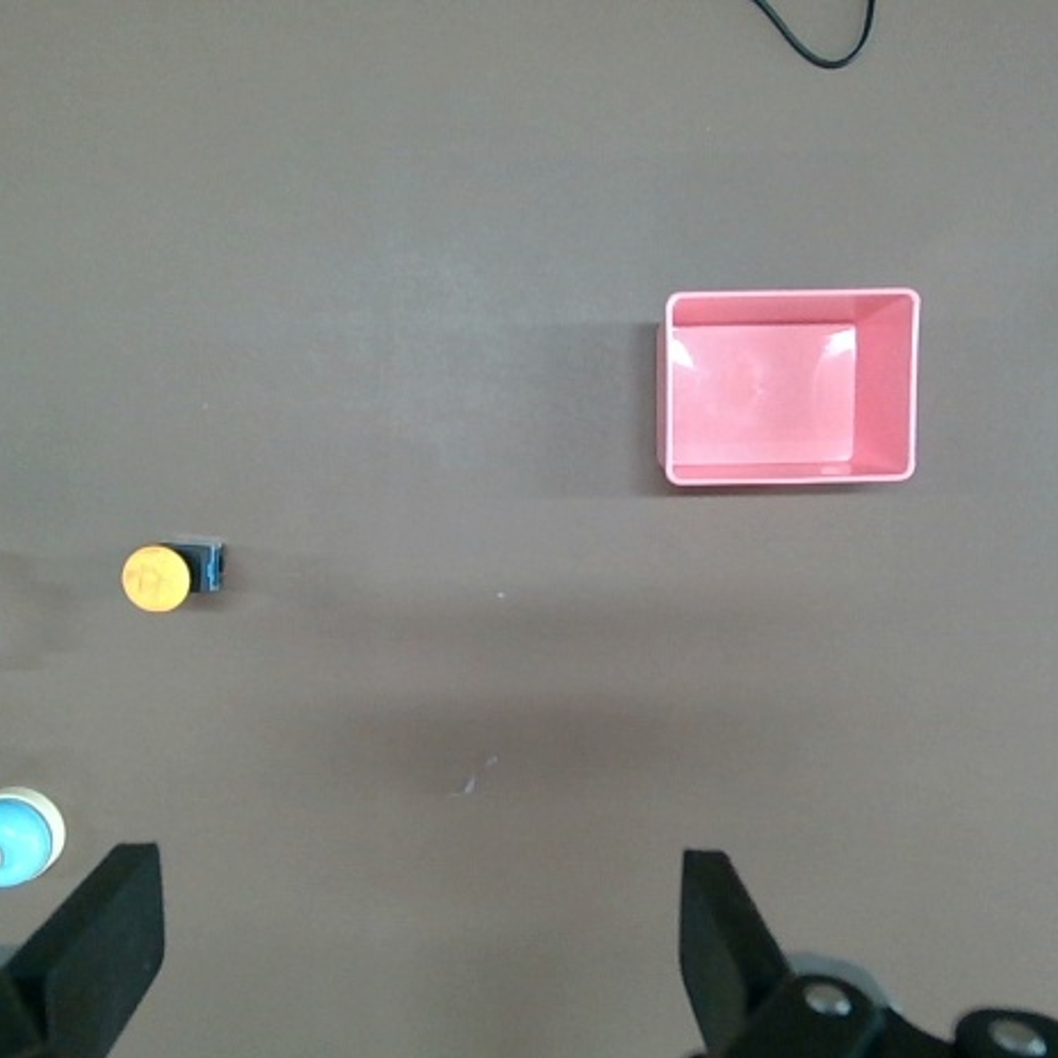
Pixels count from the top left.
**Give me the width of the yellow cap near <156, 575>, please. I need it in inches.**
The real width of the yellow cap near <156, 575> is roughly 1.5 inches.

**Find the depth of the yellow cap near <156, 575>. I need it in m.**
The camera is separated from the yellow cap near <156, 575> by 0.511 meters.

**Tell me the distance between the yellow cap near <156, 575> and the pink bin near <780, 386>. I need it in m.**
A straight line from the yellow cap near <156, 575> to the pink bin near <780, 386> would be 0.406 meters long.

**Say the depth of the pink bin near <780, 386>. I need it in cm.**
Looking through the camera, the pink bin near <780, 386> is about 57.2 centimeters away.

